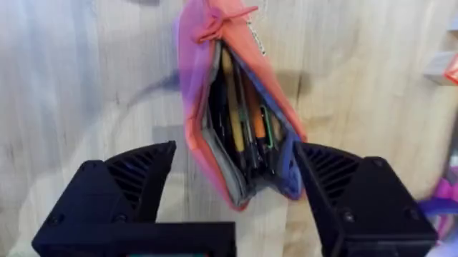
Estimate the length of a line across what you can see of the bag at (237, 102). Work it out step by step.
Physical size ≈ 8.9 cm
Edges: (185, 122), (279, 86)
Size in pixels = √((279 − 185)² + (122 − 86)²) = 101 px
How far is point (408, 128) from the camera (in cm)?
33.5
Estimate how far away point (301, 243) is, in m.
0.369
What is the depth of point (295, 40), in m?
0.296
